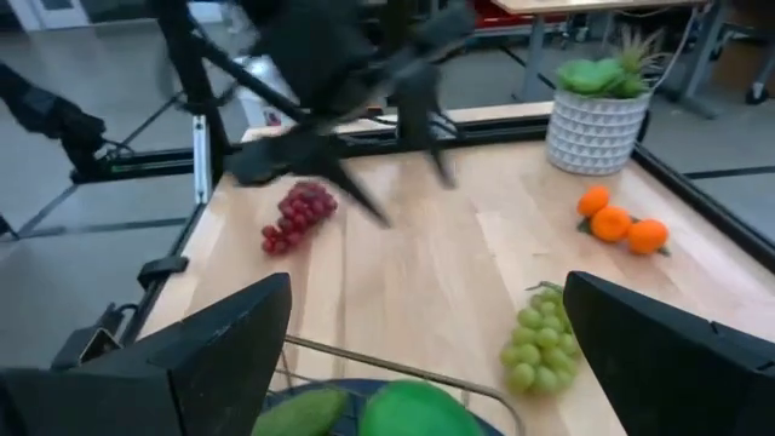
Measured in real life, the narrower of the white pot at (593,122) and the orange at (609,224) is the orange.
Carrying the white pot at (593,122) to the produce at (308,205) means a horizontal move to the left in the frame.
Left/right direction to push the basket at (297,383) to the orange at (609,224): right.
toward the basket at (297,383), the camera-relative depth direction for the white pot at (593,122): closer
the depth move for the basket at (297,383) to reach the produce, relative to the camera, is farther
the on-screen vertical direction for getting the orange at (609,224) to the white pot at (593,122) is up
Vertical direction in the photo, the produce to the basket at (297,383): down.
